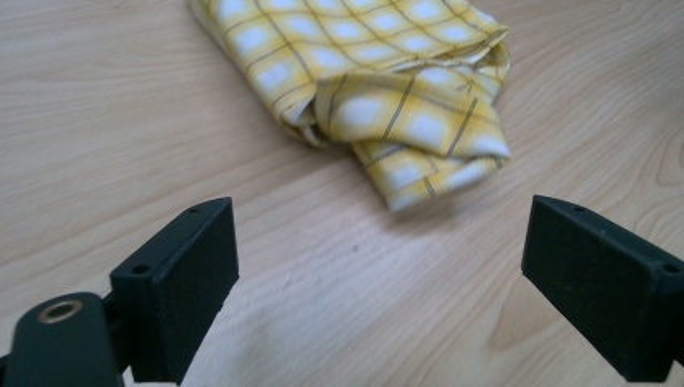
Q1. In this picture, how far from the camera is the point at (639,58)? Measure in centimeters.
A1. 27 cm

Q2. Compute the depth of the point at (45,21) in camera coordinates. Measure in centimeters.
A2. 21 cm

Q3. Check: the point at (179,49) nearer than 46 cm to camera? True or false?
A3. true

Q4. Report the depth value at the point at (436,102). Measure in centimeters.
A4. 16 cm

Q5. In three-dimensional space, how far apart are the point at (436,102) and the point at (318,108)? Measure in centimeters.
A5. 5 cm

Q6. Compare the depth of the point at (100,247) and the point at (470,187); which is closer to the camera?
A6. the point at (100,247)

